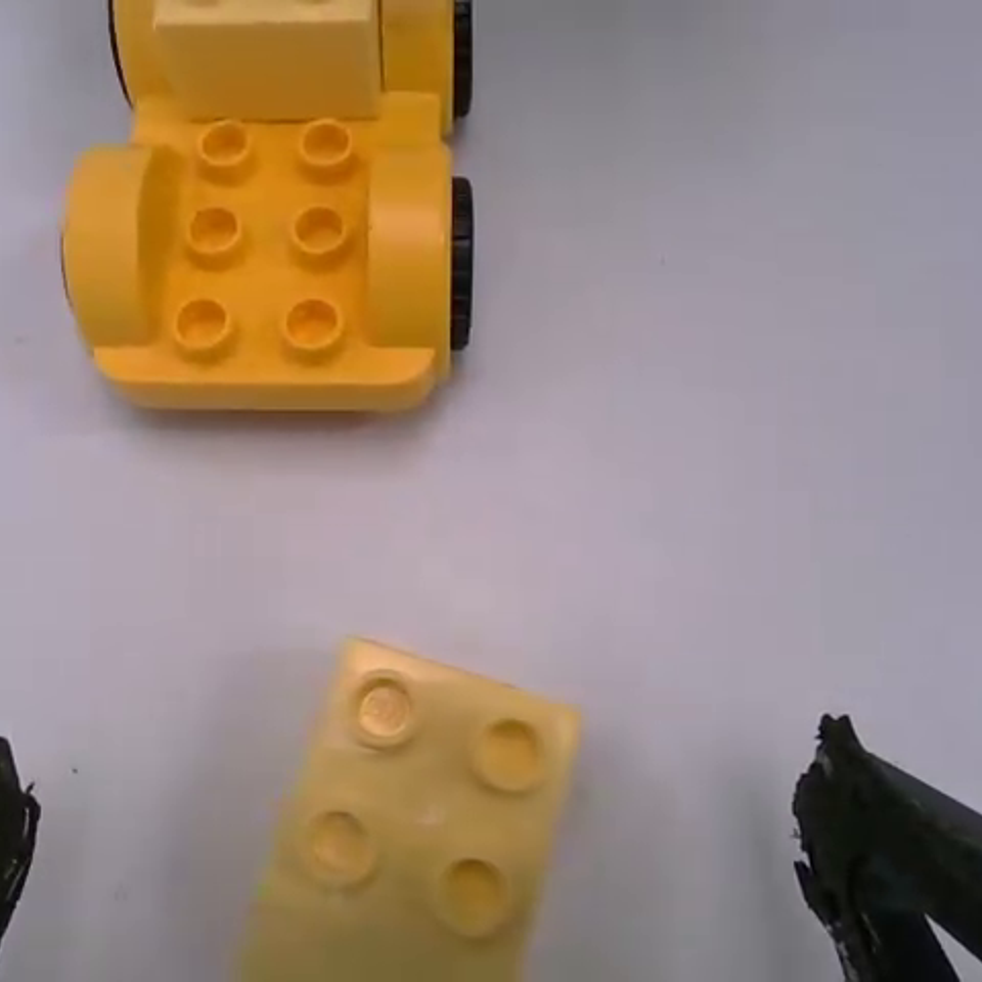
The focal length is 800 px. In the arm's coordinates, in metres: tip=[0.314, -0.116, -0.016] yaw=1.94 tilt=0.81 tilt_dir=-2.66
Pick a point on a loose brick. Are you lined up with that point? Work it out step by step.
Loose brick: at (426, 829)
Going straight down, the gripper lands at: (409, 788)
Offset right in the image ≈ 0.002 m
Offset up in the image ≈ -0.004 m
Image right, in the arm's axes = (cos(yaw), sin(yaw)) = (cos(1.94), sin(1.94)) = (-0.361, 0.933)
Image up, in the arm's axes = (-sin(yaw), cos(yaw)) = (-0.933, -0.361)
Move = offset right * image right + offset up * image up = 0.002 * (-0.361, 0.933) + (-0.004) * (-0.933, -0.361) = (0.003, 0.003) m
Target = tip + move = (0.314, -0.116) + (0.003, 0.003) = (0.317, -0.113) m
Distance to move = sqrt(0.003^2 + 0.003^2) = 0.004 m
Lined up (within 0.02 m)? 0.004 < 0.02, so yes
